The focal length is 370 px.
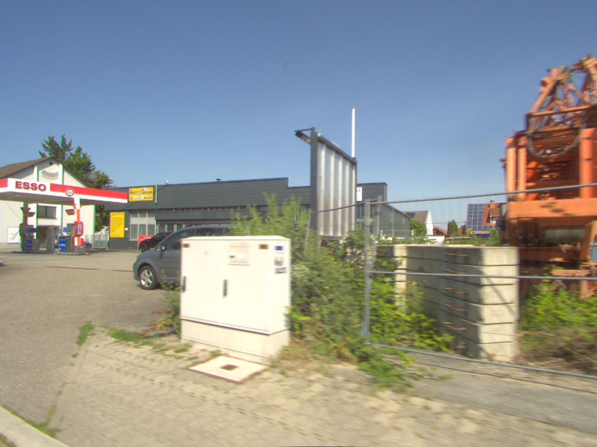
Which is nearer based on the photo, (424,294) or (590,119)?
(590,119)

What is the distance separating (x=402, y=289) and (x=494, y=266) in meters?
2.02

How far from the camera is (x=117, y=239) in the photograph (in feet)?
125

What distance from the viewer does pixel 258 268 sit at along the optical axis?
4.34 m

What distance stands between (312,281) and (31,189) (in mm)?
26023

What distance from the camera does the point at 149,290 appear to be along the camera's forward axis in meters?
9.43

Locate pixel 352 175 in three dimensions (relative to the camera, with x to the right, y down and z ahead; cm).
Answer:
(198, -167, 1326)

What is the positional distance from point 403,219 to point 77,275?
3437 cm

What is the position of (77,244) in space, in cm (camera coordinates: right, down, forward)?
(-1582, 146, 2712)

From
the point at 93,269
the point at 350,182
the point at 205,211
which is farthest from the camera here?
the point at 205,211

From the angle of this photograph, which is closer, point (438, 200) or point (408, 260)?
point (438, 200)

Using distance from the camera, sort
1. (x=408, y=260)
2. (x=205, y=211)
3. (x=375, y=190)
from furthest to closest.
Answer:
1. (x=205, y=211)
2. (x=375, y=190)
3. (x=408, y=260)

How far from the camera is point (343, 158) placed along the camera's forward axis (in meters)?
12.0

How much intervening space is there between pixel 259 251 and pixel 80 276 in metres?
10.6

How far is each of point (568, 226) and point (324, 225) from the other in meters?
6.81

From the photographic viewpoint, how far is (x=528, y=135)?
5.03 metres

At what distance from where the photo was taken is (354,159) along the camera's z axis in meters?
13.1

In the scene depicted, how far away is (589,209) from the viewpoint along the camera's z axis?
411 centimetres

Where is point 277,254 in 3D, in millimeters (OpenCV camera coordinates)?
(-244, 352, 4335)

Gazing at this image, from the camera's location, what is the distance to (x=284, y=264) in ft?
14.4

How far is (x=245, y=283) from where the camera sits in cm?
446

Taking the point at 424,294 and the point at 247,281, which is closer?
the point at 247,281

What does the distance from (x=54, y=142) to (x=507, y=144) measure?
6823cm
